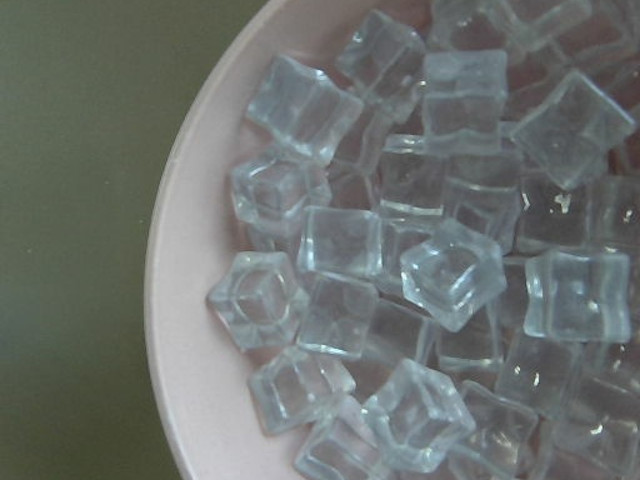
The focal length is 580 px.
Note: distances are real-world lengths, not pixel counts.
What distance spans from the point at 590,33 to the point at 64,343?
0.843 ft

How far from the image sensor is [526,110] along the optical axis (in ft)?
0.566

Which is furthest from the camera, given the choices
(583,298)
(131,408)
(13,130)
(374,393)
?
(13,130)

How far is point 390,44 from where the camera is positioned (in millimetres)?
174

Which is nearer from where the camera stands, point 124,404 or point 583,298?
point 583,298

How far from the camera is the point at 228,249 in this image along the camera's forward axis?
0.187 meters

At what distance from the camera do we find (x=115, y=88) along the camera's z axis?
0.937 feet

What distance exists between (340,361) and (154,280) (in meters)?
0.066

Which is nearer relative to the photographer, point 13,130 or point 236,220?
point 236,220

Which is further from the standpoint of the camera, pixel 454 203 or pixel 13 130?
pixel 13 130

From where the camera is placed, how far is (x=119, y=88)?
11.21 inches

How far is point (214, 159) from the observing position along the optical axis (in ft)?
0.581

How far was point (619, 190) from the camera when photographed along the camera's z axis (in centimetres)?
16.9

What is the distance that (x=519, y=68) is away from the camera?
17.0cm

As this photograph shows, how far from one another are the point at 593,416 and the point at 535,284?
1.64 inches

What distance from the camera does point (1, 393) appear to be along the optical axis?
0.289 meters

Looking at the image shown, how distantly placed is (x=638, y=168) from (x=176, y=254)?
13.6 centimetres

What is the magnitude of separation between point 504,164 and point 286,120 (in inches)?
2.69

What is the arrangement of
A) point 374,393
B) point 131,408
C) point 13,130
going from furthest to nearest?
point 13,130 → point 131,408 → point 374,393

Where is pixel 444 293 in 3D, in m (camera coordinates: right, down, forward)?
(0.039, 0.017, 0.181)

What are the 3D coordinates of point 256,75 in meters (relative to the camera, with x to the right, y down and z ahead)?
(-0.019, -0.050, 0.177)

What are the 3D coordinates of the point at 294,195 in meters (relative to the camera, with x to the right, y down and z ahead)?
(-0.008, -0.014, 0.187)

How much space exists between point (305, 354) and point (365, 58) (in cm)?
9.5
